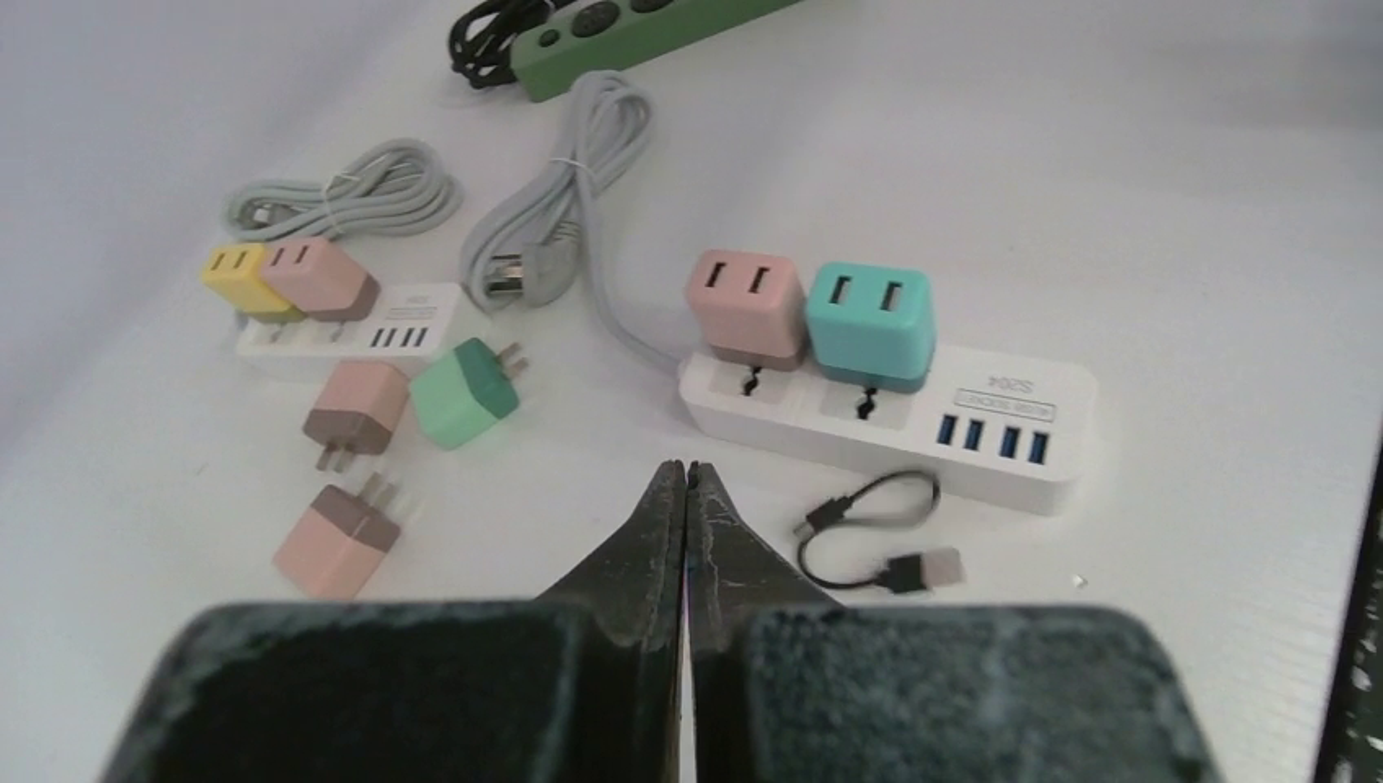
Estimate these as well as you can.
Operator: In the photo, does the teal adapter at column 871, row 318 lie right or left of the green two-prong plug?
Robot: right
Operator: Where is the teal adapter at column 871, row 318 relative to the pink adapter at column 309, row 269 in the image, left or right?
Robot: right
Operator: Given a 2cm finger opening, is the green two-prong plug too wide? Return a boolean.
Robot: True
Operator: If a person carried the pink adapter at column 309, row 269 to the teal adapter at column 871, row 318, would they be moving it farther from the camera or closer to the camera?
Robot: closer
Operator: Relative to the teal adapter at column 871, row 318, is the green two-prong plug closer to or farther from the camera?
Robot: farther
Operator: To be placed on the green two-prong plug, does the pink adapter at column 309, row 269 have to go down or up in the frame?
Robot: down
